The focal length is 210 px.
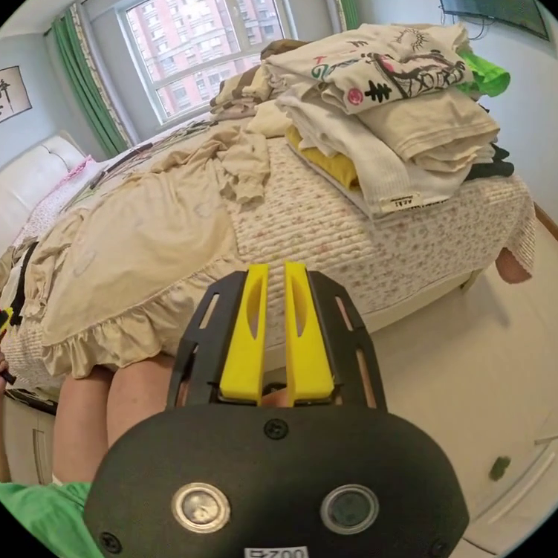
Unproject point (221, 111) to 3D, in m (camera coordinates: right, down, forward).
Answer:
(-0.343, -0.981, 0.972)

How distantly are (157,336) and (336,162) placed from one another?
16.33 inches

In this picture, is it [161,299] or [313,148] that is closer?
[161,299]

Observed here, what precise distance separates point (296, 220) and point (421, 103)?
0.901ft

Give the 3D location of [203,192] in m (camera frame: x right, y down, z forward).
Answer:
(-0.162, -0.182, 0.406)

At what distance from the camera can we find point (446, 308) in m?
0.808

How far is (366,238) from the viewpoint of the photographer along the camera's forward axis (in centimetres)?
29.8

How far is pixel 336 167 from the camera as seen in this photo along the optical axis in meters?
0.306

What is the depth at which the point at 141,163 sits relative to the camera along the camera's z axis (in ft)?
3.179

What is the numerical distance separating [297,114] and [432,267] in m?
0.423

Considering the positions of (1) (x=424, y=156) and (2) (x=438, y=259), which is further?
(2) (x=438, y=259)

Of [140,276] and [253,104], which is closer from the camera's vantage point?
[140,276]

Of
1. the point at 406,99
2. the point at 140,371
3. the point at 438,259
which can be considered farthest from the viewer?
the point at 438,259

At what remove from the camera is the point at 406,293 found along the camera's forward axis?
0.408 metres

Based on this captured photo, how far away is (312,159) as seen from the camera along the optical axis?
1.245 feet

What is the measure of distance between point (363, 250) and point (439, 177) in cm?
17.3

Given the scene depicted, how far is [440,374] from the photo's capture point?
675 millimetres

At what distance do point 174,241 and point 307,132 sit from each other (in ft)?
1.063

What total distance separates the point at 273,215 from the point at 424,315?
0.883 metres

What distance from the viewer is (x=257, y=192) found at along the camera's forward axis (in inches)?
13.79

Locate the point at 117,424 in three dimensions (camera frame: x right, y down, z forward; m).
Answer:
(-0.243, 0.225, 0.216)

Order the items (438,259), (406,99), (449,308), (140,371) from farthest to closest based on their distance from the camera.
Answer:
(449,308)
(438,259)
(140,371)
(406,99)

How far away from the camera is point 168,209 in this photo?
40.9cm
